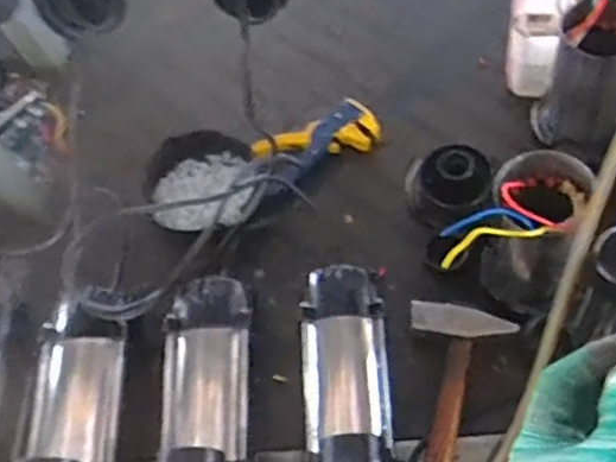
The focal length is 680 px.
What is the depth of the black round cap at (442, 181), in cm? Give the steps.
Edges: (404, 185), (490, 185)
Physical size ~ 10.1 cm
Size in the image = 490 - 404 = 86 px
Distance from the camera = focal length * physical size / size in the image = 680 * 10.1 / 86 = 79.9 cm
